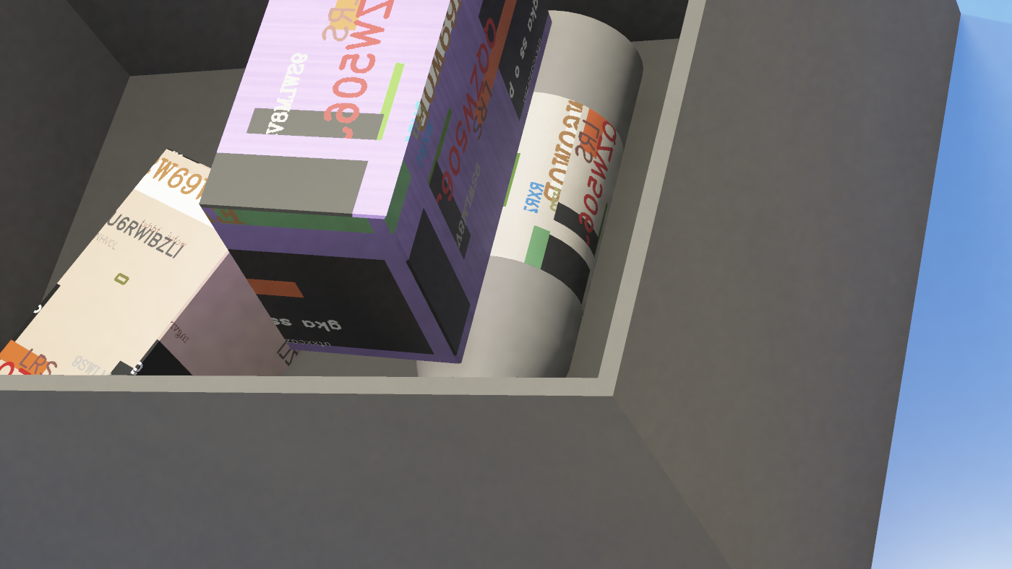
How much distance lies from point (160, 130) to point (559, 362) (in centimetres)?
28.4

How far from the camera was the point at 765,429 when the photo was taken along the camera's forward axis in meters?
0.647

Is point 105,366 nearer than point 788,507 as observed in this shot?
No

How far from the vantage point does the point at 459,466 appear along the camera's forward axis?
0.603 m

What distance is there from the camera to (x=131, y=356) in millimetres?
829

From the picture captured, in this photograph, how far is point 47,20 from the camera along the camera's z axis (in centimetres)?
97.3

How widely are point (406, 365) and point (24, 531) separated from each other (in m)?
0.190

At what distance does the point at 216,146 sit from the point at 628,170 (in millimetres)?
206

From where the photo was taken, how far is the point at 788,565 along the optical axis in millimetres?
664

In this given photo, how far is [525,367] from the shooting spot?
788 mm

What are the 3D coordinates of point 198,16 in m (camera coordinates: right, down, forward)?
(-0.137, -0.119, 0.973)

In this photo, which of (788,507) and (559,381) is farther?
(788,507)

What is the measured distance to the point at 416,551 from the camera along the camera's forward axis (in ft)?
2.176

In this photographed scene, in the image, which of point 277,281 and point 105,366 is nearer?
point 277,281

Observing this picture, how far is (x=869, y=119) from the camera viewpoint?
2.448 feet

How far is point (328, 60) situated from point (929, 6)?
0.233m

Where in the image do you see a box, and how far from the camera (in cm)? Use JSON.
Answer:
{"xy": [375, 166], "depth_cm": 71.1}

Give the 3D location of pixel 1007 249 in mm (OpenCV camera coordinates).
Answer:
(181, -13, 789)
